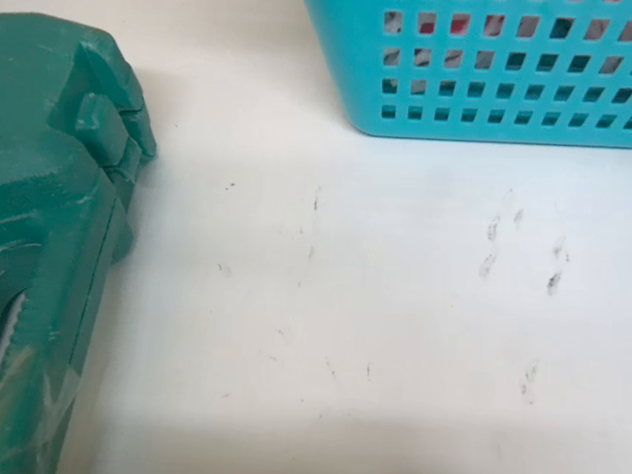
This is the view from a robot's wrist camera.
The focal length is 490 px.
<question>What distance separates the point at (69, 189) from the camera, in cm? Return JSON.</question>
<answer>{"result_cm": 15.6}</answer>
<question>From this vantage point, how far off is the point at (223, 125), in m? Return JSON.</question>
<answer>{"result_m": 0.232}</answer>
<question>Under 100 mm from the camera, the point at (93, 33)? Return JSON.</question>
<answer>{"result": false}</answer>
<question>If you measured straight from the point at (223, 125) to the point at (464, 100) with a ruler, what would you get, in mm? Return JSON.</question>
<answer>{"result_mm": 105}</answer>
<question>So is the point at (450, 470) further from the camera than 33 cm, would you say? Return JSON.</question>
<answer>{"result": false}</answer>
